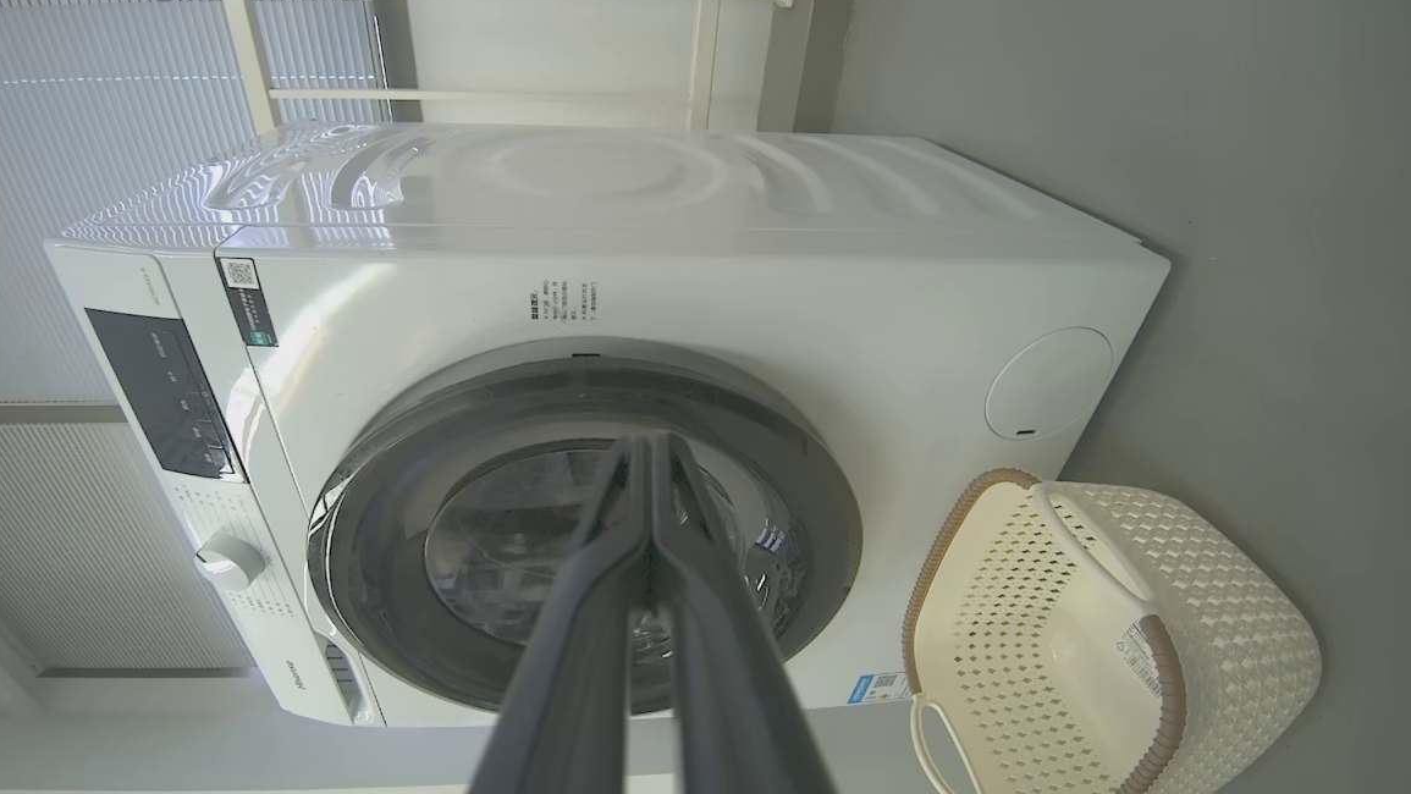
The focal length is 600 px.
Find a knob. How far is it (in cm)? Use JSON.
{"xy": [232, 563], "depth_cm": 49.6}
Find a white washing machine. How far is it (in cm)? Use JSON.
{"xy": [401, 307], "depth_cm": 38.1}
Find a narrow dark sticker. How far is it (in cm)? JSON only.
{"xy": [237, 270], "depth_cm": 36.7}
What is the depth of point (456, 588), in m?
0.536
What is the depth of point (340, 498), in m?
0.421
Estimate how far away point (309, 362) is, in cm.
39.9
